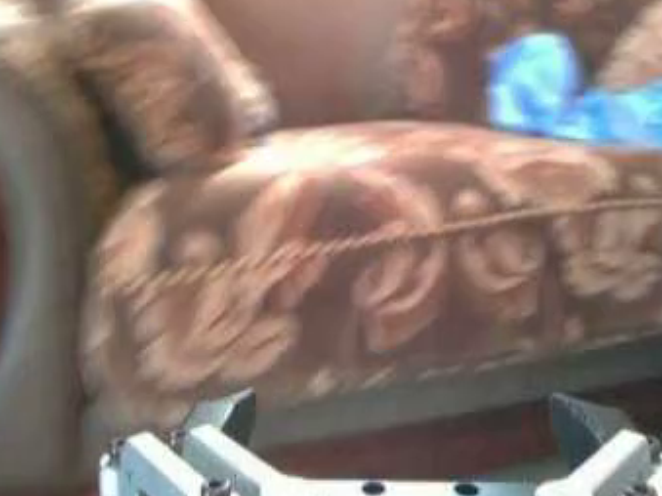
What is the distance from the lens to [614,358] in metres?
1.108

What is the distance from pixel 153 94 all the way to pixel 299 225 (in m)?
0.247

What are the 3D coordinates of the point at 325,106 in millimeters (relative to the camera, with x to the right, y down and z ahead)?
(-14, -277, 1640)

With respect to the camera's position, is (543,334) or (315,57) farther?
(315,57)

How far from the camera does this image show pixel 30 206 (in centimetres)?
79.6

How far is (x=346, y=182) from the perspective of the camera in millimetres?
898

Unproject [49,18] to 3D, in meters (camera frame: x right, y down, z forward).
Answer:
(-0.419, -0.259, 0.964)

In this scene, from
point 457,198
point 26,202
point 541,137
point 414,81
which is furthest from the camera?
point 414,81

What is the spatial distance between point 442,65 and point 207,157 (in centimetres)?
74.5

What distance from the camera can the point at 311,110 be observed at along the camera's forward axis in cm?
162.9

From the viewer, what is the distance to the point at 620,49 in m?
1.608

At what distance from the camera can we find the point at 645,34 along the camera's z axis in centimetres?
146.1

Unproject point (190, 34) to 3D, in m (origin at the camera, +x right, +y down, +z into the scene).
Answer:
(-0.212, -0.244, 0.965)

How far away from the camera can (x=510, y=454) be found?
106.8cm

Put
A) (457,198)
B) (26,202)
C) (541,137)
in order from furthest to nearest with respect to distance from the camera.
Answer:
(541,137) > (457,198) > (26,202)

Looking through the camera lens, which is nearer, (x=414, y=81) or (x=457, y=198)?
(x=457, y=198)

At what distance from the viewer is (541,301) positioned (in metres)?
0.935

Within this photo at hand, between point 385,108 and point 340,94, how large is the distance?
0.527 feet

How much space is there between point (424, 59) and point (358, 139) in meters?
0.359

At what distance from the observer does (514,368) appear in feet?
3.432

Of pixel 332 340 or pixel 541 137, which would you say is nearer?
pixel 332 340

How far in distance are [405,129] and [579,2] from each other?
0.622 meters

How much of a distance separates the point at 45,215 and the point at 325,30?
3.283 feet
